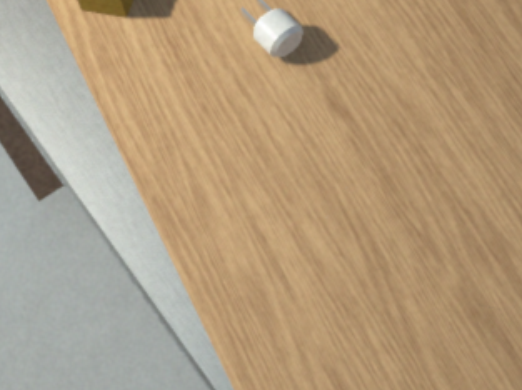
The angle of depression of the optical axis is 64°.
